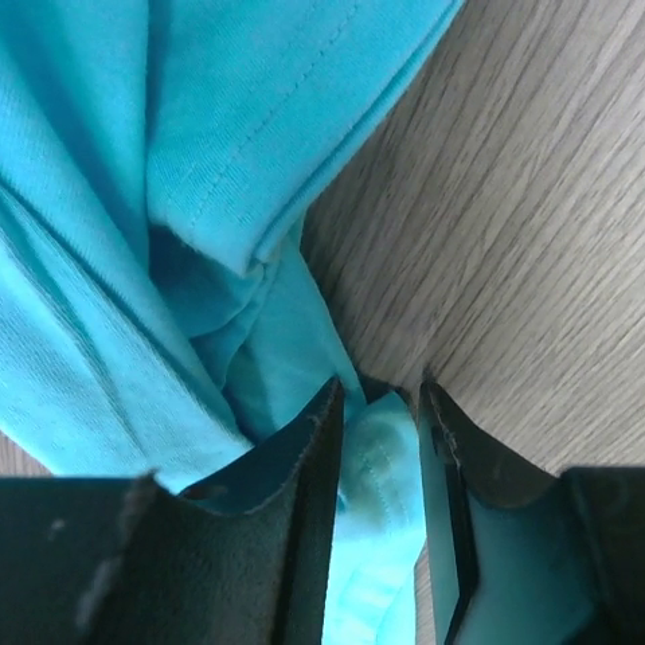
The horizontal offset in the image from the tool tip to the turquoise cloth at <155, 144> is 41 millimetres left.
